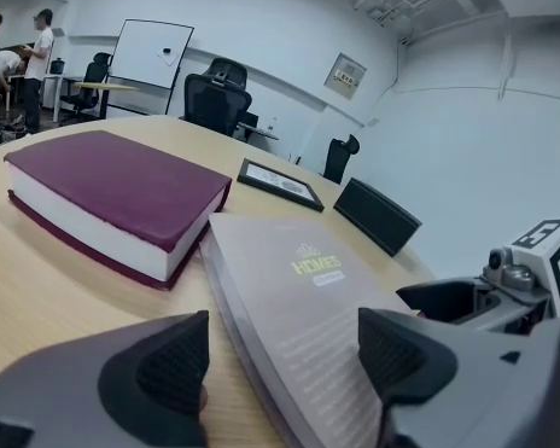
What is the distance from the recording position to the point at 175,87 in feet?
6.674

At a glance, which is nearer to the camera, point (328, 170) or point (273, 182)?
point (273, 182)

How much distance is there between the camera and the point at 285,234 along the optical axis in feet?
0.603

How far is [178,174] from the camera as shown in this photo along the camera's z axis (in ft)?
0.582

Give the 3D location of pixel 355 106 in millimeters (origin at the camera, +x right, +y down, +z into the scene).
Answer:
(1093, -1719, 2267)

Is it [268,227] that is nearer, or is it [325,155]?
[268,227]

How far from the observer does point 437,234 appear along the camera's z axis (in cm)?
113.3

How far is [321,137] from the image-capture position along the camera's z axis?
2.525m

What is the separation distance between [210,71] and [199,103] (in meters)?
0.259

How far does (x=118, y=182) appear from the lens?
4.83 inches

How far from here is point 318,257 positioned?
0.569 ft

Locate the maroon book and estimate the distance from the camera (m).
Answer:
(117,184), 0.121 m

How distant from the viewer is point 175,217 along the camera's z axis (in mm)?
123

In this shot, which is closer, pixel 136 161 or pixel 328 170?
pixel 136 161

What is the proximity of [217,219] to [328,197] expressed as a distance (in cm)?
47.1

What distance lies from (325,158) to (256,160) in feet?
7.860

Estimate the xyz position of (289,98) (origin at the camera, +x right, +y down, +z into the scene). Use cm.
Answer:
(11.8, -177.7, 226.7)
